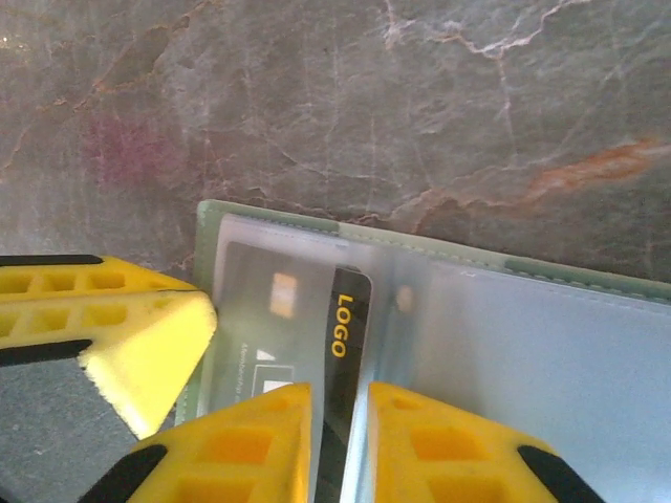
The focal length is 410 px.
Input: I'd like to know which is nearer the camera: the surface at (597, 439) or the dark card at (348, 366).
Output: surface at (597, 439)
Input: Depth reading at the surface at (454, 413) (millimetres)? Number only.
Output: 74
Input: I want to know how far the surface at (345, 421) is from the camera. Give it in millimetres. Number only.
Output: 103
